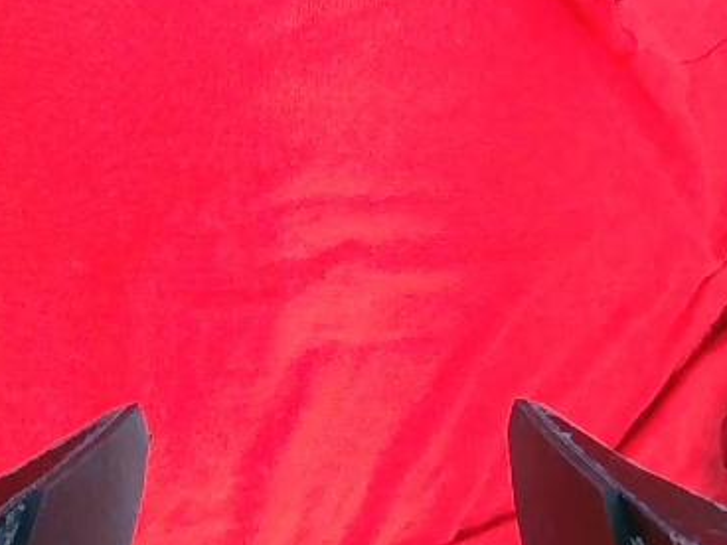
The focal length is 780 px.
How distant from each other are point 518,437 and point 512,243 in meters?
0.192

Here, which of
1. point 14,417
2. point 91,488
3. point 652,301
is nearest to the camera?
point 91,488

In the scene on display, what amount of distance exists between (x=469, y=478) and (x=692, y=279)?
19.5cm

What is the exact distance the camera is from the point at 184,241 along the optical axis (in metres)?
0.221

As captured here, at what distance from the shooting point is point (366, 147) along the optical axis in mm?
265

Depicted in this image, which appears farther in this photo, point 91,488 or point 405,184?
point 405,184

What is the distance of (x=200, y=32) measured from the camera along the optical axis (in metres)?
0.218

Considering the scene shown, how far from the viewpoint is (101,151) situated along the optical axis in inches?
7.94

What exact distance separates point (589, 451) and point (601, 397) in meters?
0.297

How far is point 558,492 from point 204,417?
141mm

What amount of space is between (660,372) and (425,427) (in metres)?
0.192

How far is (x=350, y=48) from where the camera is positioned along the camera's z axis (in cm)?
25.6

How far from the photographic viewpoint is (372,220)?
271mm

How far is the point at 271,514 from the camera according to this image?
0.830 feet

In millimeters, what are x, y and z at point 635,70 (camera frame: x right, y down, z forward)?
(121, -90, 356)

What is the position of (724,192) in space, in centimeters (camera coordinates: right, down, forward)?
(20.6, -4.5, 45.4)

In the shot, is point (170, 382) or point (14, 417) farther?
point (170, 382)

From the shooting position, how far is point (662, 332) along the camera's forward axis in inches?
16.77

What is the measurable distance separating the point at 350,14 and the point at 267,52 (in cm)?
3.6

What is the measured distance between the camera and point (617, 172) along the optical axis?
37.2 centimetres

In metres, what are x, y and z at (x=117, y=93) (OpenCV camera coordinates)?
(-0.064, -0.046, 0.203)

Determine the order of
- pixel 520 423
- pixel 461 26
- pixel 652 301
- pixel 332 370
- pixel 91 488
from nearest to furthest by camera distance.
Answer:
pixel 91 488 → pixel 520 423 → pixel 332 370 → pixel 461 26 → pixel 652 301
